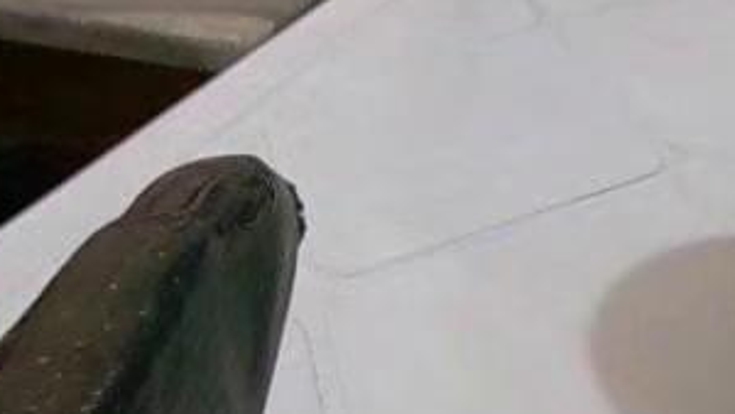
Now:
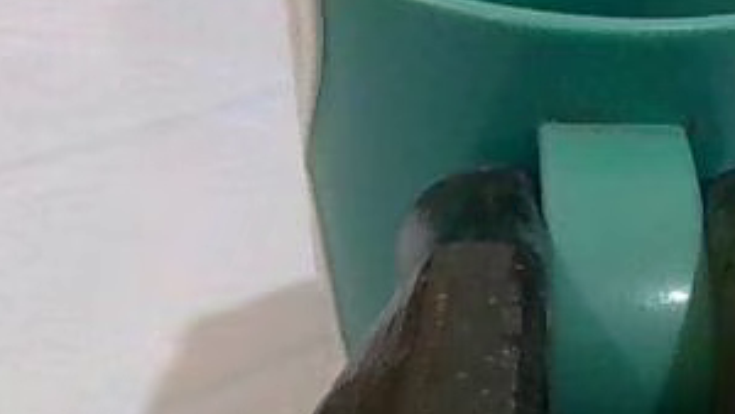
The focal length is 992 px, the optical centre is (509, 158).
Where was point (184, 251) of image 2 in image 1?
[584, 388]
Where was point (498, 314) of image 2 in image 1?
on the gripper
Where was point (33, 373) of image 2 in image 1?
out of view
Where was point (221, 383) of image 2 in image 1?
out of view
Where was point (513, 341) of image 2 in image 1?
on the gripper
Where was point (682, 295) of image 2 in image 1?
out of view
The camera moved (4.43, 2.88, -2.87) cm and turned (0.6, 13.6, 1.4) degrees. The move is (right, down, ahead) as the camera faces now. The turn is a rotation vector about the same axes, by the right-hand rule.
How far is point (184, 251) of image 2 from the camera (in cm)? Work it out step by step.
In image 1: (584, 388)
Lens distortion: small
Without the rotation = (584, 388) rotated by (-0.6, -13.6, -1.4) degrees = (353, 402)
Disparity in x = 353 - 184 = 169 px
Pixels from centre = 353 - 509 = -156 px
Depth = (focal length × move right - pixels from centre × move ahead) / disparity = (992 × 4.43 - (-156) × (-2.87)) / 169 = (4394.56 - 447.72) / 169 = 3946.84 / 169 = 23.4 cm
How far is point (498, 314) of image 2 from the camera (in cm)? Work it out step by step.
In image 1: it moves with the camera, so can't triangulate
Estimated depth ≈ 6.9 cm
